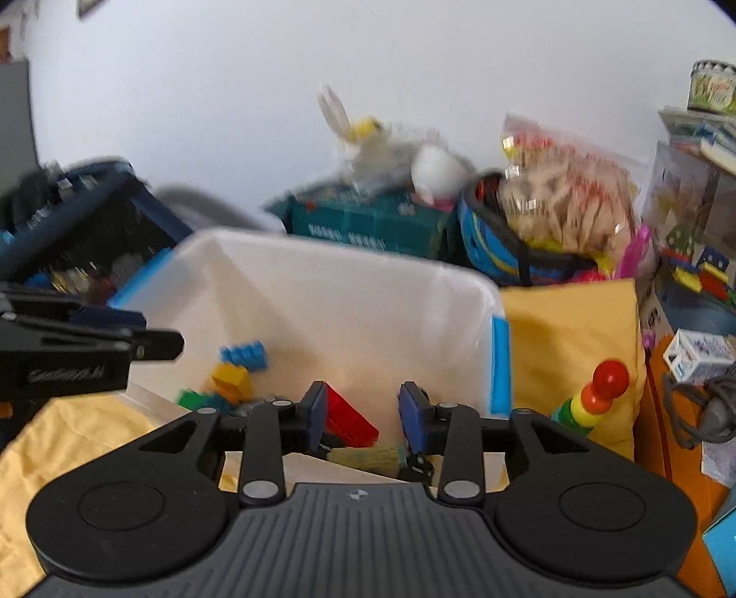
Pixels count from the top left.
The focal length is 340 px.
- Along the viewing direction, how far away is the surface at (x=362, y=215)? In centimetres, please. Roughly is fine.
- Maybe 49 centimetres.
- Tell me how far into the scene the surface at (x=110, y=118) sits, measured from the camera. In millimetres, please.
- The surface at (x=110, y=118) sits about 785 millimetres away.
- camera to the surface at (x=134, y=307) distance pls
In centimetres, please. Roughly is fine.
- 21 centimetres.
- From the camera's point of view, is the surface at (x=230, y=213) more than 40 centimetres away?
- yes
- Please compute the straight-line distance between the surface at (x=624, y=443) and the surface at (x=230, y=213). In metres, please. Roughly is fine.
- Straight line: 0.94 metres.
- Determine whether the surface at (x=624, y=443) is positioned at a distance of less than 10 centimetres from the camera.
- no
